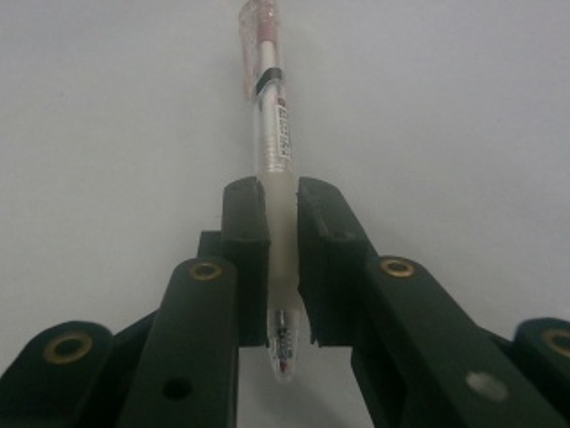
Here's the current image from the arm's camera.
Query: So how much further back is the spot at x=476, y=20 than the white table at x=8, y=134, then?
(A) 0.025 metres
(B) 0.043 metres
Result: (B)
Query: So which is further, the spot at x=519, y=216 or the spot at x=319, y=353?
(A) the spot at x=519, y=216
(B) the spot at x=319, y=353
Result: (A)
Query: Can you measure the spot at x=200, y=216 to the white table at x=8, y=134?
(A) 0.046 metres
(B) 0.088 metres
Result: (B)
